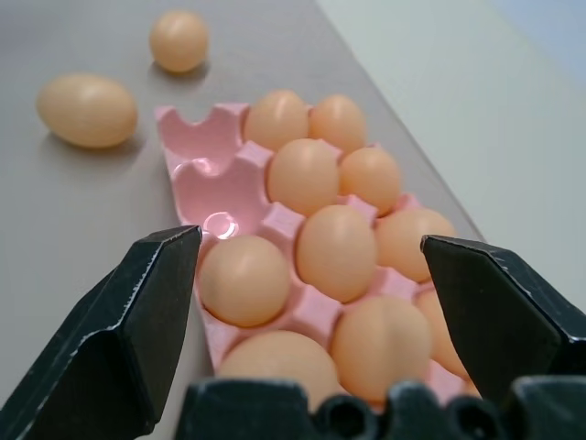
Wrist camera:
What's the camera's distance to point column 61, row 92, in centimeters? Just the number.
18.3
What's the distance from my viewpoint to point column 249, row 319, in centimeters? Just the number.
14.1
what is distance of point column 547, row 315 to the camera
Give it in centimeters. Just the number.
5.9
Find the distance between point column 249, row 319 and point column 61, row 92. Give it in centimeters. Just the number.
15.1
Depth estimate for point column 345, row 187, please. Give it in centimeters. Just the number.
20.4
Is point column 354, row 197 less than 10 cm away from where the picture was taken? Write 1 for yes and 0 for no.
0
